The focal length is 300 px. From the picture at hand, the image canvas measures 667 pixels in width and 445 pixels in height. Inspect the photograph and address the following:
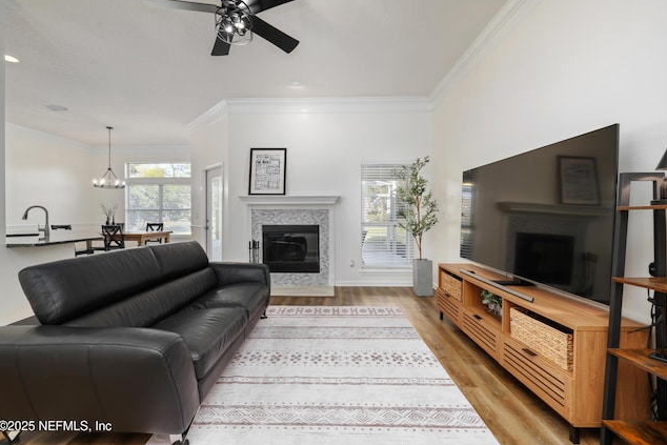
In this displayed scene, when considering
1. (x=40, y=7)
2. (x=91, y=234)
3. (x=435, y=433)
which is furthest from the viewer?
(x=91, y=234)

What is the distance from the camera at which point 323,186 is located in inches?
189

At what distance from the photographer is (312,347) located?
8.55 ft

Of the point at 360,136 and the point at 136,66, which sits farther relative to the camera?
the point at 360,136

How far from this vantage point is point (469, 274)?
2674mm

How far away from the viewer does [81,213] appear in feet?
24.4

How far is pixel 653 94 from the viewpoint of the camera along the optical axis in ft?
4.96

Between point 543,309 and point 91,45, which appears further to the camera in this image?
point 91,45

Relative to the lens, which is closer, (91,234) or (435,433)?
(435,433)

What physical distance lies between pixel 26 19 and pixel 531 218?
470 cm

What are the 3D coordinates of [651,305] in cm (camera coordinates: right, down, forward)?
(163, 42, 151)

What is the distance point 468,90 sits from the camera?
3.49 m

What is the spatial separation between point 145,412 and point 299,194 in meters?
3.72

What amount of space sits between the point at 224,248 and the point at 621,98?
191 inches

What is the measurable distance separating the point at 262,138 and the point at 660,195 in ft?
14.9

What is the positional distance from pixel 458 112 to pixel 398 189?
1405 mm

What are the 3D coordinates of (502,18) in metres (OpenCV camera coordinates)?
(1.54, -1.86, 2.68)

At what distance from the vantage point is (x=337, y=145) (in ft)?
15.7

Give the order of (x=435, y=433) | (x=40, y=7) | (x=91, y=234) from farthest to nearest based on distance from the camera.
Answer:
(x=91, y=234) → (x=40, y=7) → (x=435, y=433)

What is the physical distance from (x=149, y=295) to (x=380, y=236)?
133 inches

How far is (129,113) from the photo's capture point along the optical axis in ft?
17.4

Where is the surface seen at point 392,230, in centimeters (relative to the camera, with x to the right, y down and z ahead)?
(96, 13, 479)

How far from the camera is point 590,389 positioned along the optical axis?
1.51 m
